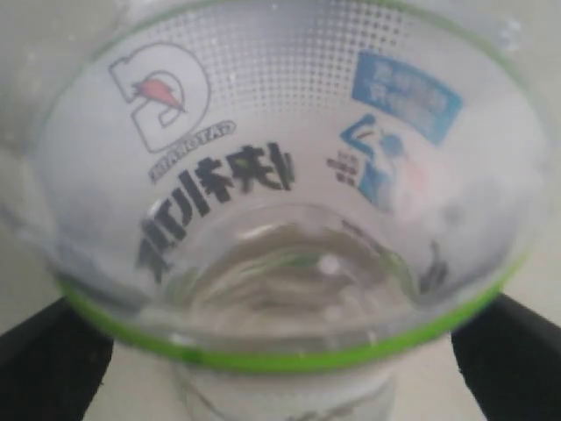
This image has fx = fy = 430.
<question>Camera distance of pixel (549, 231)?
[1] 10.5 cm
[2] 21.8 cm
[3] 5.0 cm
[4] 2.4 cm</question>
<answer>2</answer>
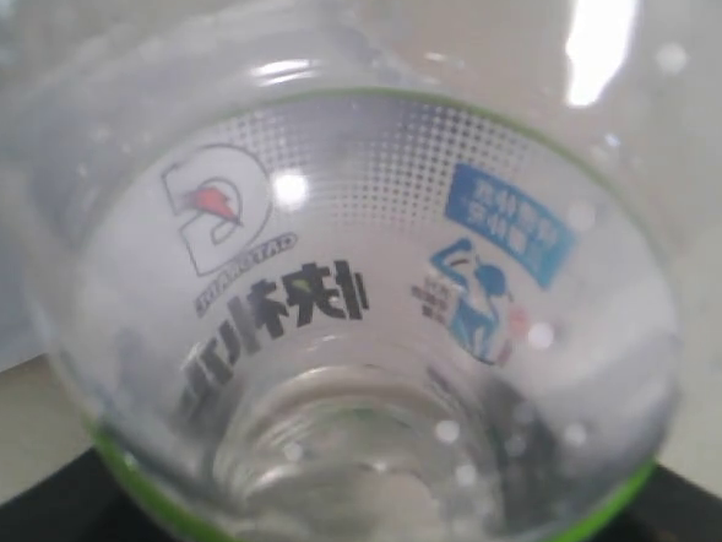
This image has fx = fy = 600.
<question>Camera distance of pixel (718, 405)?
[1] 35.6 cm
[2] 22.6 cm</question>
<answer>2</answer>
